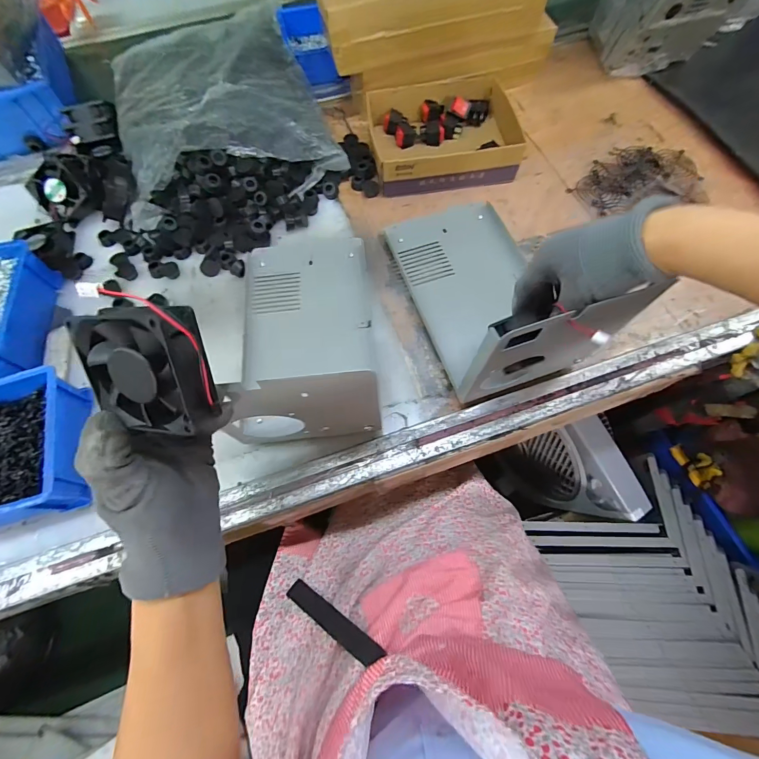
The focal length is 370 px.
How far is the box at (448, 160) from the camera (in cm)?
56.8
